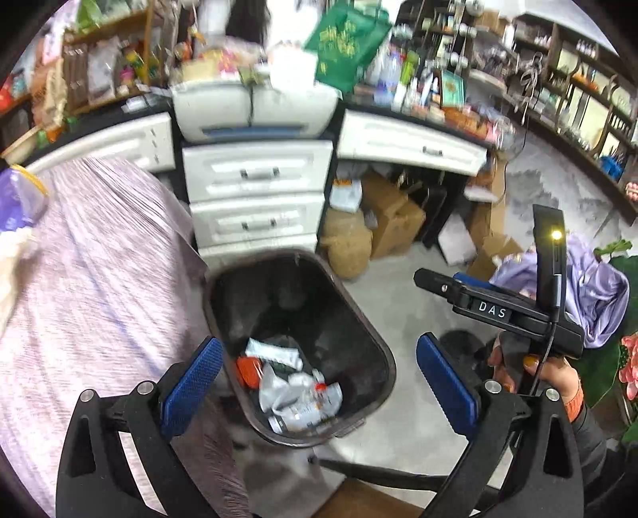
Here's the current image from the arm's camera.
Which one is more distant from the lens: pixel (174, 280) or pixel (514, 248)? Pixel (514, 248).
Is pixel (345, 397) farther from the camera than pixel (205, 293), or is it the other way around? Pixel (345, 397).
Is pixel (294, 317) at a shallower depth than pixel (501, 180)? Yes.
